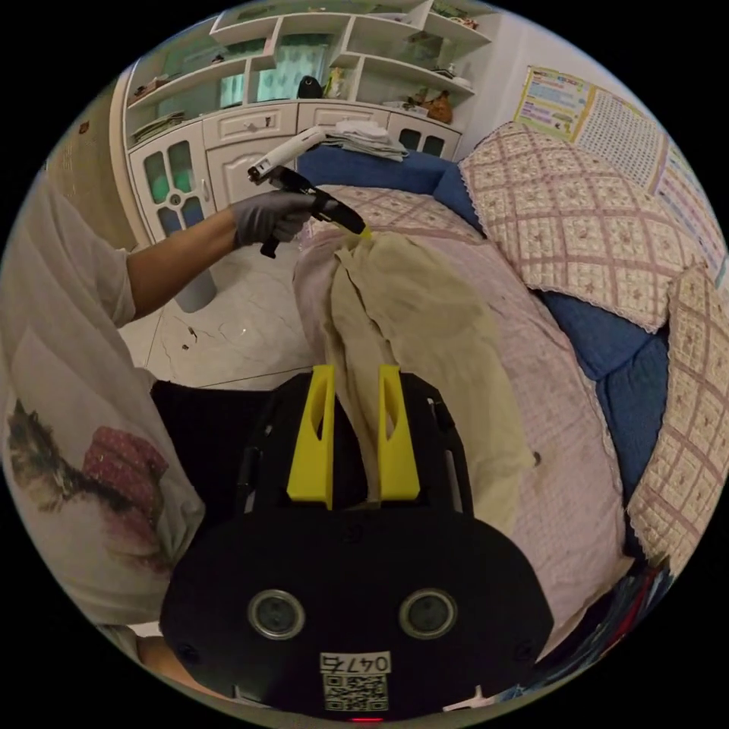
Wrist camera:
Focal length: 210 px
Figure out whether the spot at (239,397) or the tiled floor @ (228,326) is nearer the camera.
the spot at (239,397)
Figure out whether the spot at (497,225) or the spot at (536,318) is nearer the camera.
the spot at (536,318)
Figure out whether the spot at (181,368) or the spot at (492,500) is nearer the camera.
the spot at (492,500)
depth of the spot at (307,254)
50.8 cm
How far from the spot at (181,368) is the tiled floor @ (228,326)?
35.7 cm
